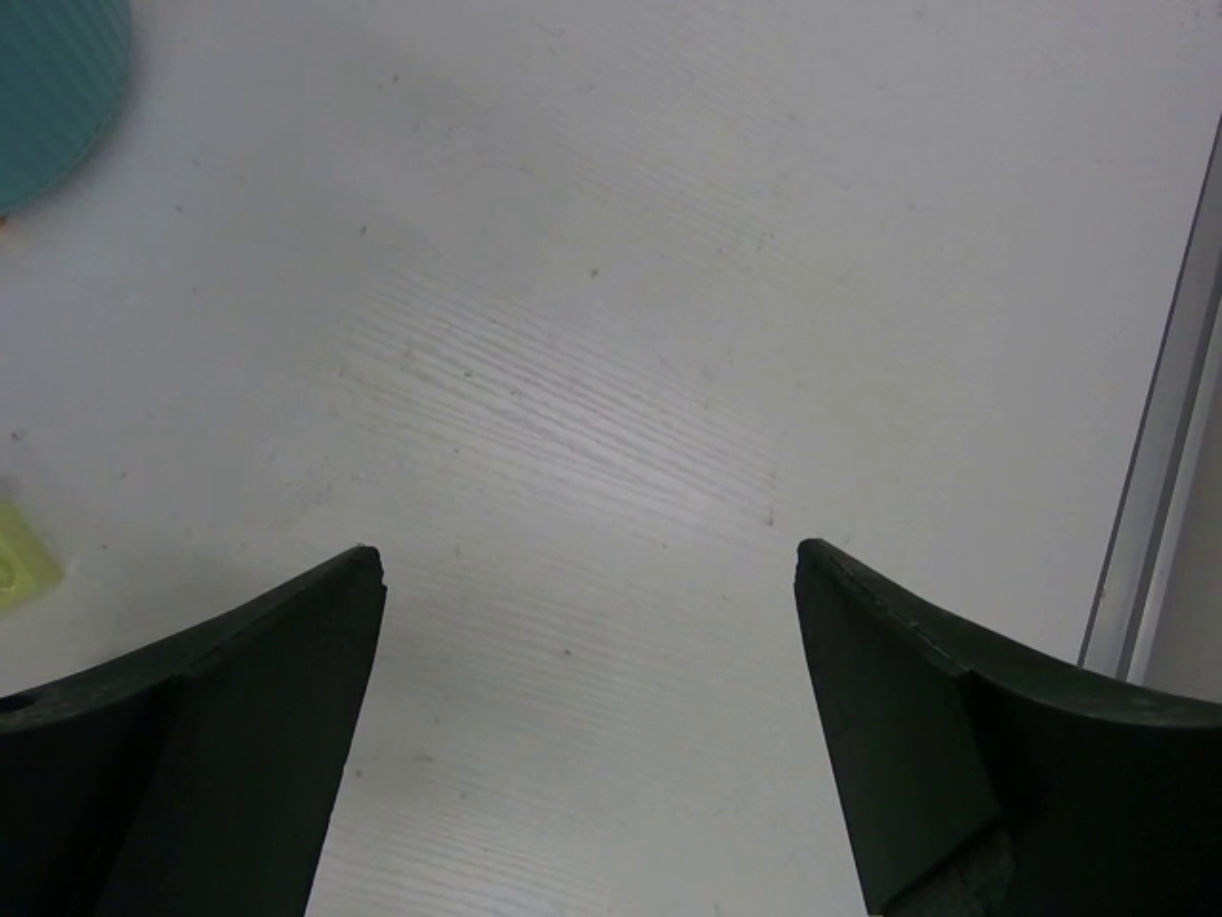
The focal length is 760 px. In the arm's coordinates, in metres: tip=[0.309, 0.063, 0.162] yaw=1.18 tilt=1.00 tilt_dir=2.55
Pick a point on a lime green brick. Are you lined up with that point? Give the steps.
Lime green brick: pixel (31, 572)
Where the gripper would land if lowered vertically: (496, 552)
Gap right in the picture: about -0.145 m
Gap up in the picture: about -0.003 m
Picture right, in the arm's axes = (cos(yaw), sin(yaw)) = (cos(1.18), sin(1.18)) = (0.381, 0.925)
Picture up, in the arm's axes = (-sin(yaw), cos(yaw)) = (-0.925, 0.381)
Move = gap right * picture right + gap up * picture up = -0.145 * (0.381, 0.925) + (-0.003) * (-0.925, 0.381) = (-0.052, -0.135) m
Target = tip + move = (0.309, 0.063) + (-0.052, -0.135) = (0.257, -0.072) m
Length of the move = sqrt((-0.052)^2 + (-0.135)^2) = 0.145 m
Lined up (within 0.02 m)? 0.145 >= 0.02, so no
